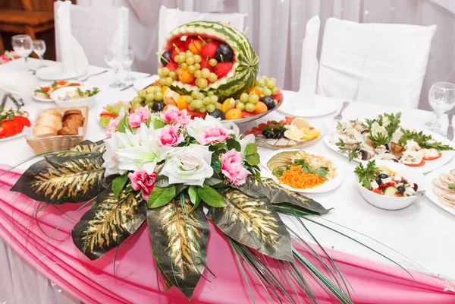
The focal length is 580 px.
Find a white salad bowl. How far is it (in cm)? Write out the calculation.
Location: (392, 199)
Opposite edges: (363, 197), (425, 177)
Span in the image = sqrt((425 - 363)^2 + (197 - 177)^2) = 65 px
True span: about 16.2 cm
Depth = focal length * true span / span in the image = 580 * 16.2 / 65 = 144.6 cm
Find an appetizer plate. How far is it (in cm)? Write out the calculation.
Location: (318, 188)
Opposite edges: (262, 166), (343, 179)
Span in the image = sqrt((343 - 262)^2 + (179 - 166)^2) = 82 px
True span: about 21.7 cm
Depth = focal length * true span / span in the image = 580 * 21.7 / 82 = 153.5 cm
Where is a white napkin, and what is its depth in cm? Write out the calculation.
Location: (309, 66)
Opposite edges: (302, 109), (315, 16)
Span in the image = sqrt((315 - 302)^2 + (109 - 16)^2) = 94 px
True span: about 31.4 cm
Depth = focal length * true span / span in the image = 580 * 31.4 / 94 = 193.7 cm
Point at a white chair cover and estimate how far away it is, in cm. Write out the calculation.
Location: (374, 62)
Opposite edges: (320, 62), (426, 61)
Span in the image = sqrt((426 - 320)^2 + (62 - 61)^2) = 106 px
True span: about 42.1 cm
Depth = focal length * true span / span in the image = 580 * 42.1 / 106 = 230.4 cm
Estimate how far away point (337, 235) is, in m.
1.388
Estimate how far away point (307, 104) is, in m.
1.971
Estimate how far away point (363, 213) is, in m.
1.441
